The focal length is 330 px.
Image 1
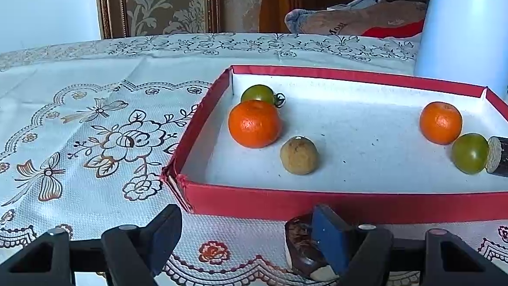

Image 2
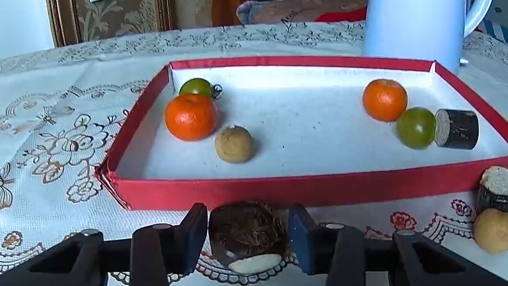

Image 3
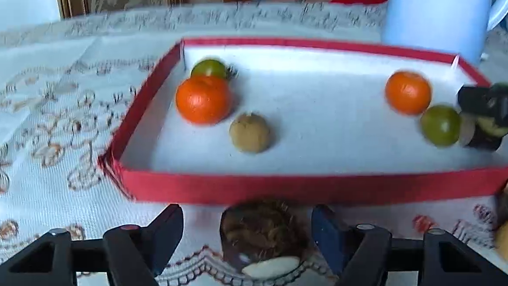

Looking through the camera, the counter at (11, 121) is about 263 mm away.
